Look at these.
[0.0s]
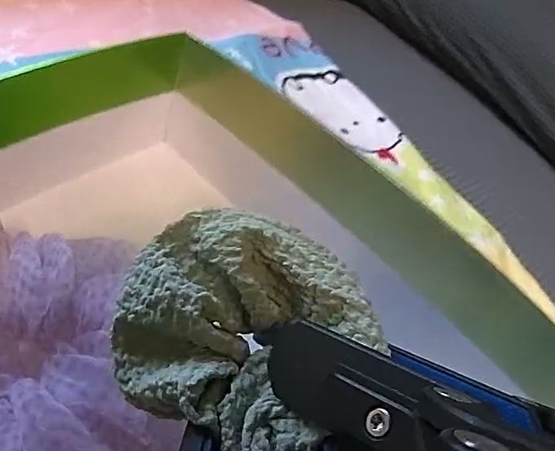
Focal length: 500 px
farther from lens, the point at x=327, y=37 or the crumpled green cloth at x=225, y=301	The point at x=327, y=37
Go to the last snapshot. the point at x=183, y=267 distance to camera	0.117m
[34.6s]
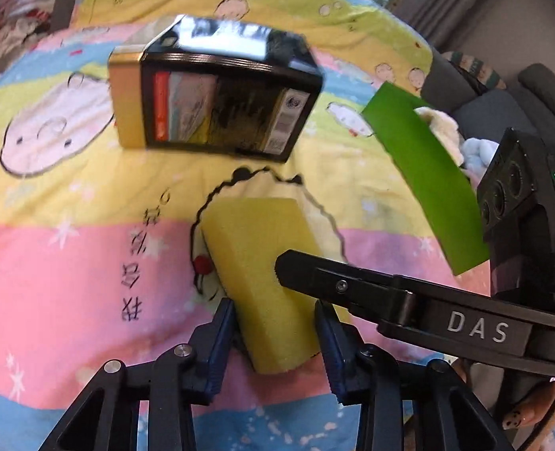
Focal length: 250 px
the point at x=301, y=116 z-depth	0.162m
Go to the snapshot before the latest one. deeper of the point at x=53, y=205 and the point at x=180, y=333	The point at x=53, y=205
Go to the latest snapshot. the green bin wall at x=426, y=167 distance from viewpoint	0.252m
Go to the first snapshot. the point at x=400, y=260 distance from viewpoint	0.200m
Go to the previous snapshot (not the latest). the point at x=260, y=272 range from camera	0.116m
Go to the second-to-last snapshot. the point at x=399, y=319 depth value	0.213m
